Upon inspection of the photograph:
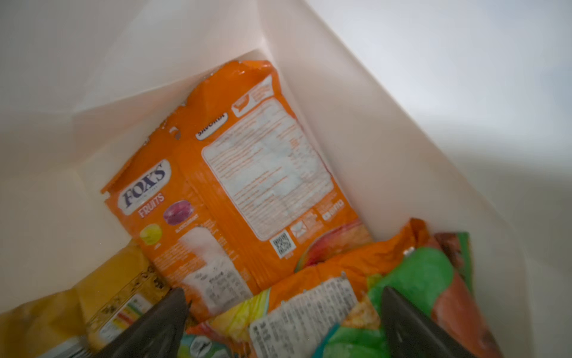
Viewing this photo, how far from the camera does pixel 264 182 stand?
0.121 m

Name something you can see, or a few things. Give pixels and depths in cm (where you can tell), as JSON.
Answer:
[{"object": "orange-and-green packet", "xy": [309, 297]}, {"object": "yellow packet", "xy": [92, 294], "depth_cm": 10.2}]

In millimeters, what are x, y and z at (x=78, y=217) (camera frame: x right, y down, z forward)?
(-150, 24, 145)

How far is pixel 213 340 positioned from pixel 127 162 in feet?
0.385

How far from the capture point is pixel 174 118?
12.5cm

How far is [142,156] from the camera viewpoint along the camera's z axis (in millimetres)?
127

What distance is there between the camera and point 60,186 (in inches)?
5.61

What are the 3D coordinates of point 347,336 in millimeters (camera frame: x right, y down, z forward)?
(31, 70, 96)

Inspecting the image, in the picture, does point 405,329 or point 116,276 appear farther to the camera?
point 116,276

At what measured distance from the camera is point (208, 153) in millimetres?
120

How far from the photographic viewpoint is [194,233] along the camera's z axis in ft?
0.394

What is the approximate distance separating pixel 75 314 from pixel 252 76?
0.469 ft

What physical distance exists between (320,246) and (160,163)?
0.109 meters

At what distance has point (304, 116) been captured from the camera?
0.129 m

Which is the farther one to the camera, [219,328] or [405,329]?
[219,328]

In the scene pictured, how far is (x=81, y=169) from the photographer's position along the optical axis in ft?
0.458

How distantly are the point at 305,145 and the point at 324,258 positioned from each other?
0.064 m

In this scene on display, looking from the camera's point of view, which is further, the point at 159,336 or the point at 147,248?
the point at 147,248
